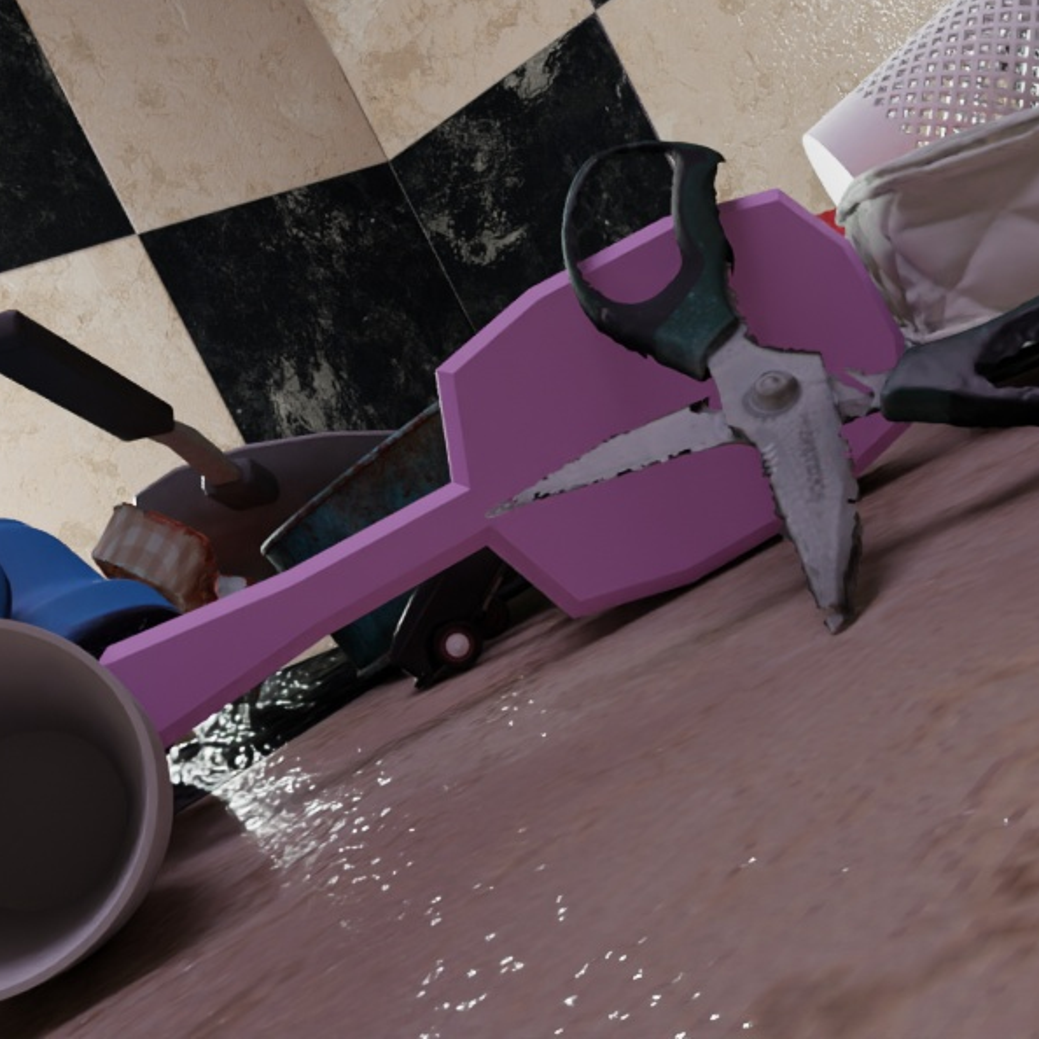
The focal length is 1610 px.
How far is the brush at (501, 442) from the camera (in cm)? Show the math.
Edge pixels: (148, 718), (869, 283)
Physical size parallel to the image plane ≈ 22.9 cm
Size in pixels = √((869 - 148)² + (718 - 283)²) = 842 px
Depth = focal length · physical size / size in pixels = 1610 · 22.9 / 842 = 43.8 cm
